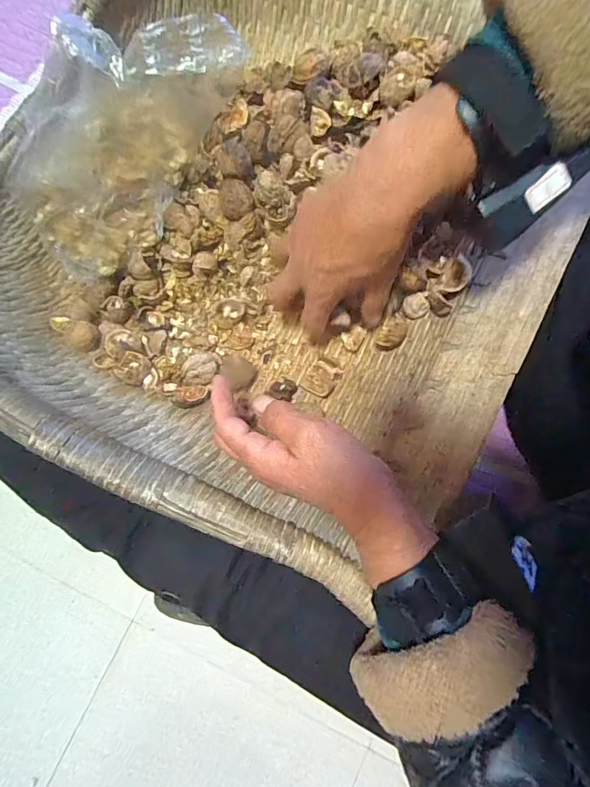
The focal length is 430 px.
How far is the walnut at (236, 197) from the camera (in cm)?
38.8
